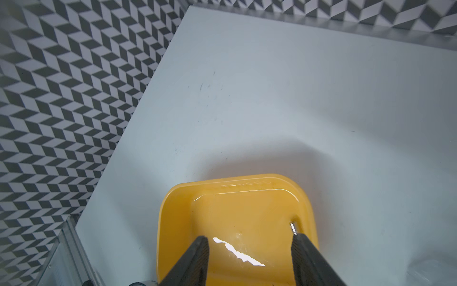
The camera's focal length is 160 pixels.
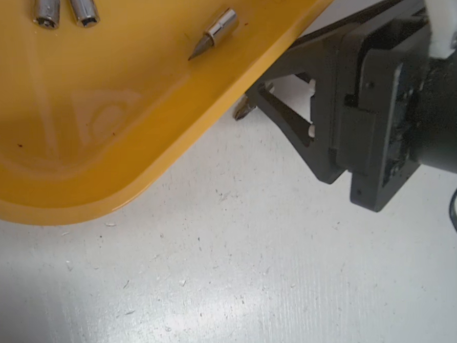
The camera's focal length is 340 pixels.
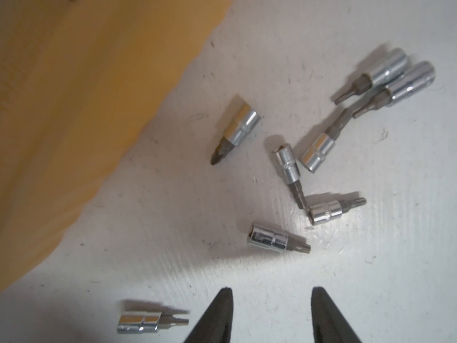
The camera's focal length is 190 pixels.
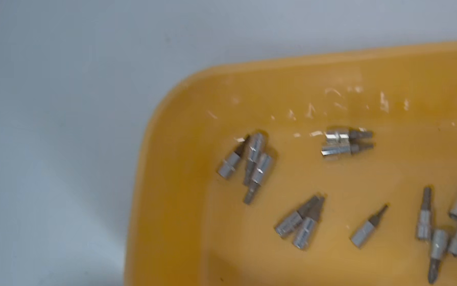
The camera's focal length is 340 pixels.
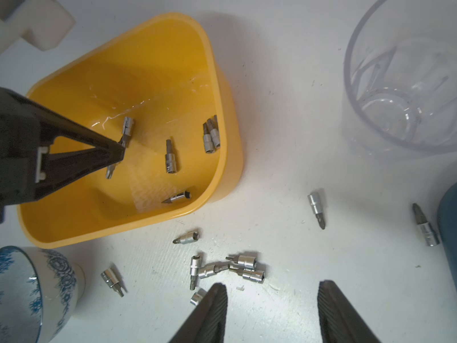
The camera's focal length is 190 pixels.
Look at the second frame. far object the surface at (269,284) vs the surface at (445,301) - the surface at (445,301)
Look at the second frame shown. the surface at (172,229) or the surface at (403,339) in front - the surface at (172,229)
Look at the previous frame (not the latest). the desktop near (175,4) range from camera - 36.5 centimetres
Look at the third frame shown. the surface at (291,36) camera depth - 9.1 centimetres
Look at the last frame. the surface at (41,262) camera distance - 23.9 centimetres
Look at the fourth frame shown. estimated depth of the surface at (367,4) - 28.5 centimetres
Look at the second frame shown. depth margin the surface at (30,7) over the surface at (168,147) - 3.2 centimetres
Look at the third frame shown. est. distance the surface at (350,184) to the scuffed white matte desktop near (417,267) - 7.8 centimetres
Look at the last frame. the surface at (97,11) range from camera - 32.1 centimetres
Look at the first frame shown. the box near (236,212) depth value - 27.3 centimetres
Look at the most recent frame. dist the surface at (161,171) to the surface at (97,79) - 11.7 centimetres
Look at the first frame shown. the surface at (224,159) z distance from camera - 31.1 centimetres
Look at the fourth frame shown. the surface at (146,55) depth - 35.5 centimetres
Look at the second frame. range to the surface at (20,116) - 16.1 centimetres
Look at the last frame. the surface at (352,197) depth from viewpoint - 16.5 centimetres
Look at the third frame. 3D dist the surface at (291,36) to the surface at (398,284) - 16.0 centimetres
